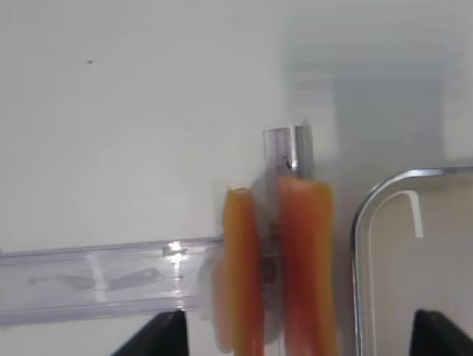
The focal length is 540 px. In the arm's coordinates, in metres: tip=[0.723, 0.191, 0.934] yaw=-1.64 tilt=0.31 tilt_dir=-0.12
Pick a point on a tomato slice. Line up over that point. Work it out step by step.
Tomato slice: at (242, 245)
Where the gripper would land: (295, 281)
Gap right in the picture ≈ -0.017 m
Gap up in the picture ≈ 0.012 m
Picture right, in the arm's axes = (cos(yaw), sin(yaw)) = (cos(-1.64), sin(-1.64)) = (-0.069, -0.998)
Picture up, in the arm's axes = (-sin(yaw), cos(yaw)) = (0.998, -0.069)
Move = gap right × picture right + gap up × picture up = -0.017 × (-0.069, -0.998) + 0.012 × (0.998, -0.069) = (0.013, 0.016) m
Goal = tip + move = (0.723, 0.191) + (0.013, 0.016) = (0.736, 0.207) m
Length of the move = √(0.013² + 0.016²) = 0.021 m
Already lined up (within 0.02 m)? 0.021 ≥ 0.02, so no
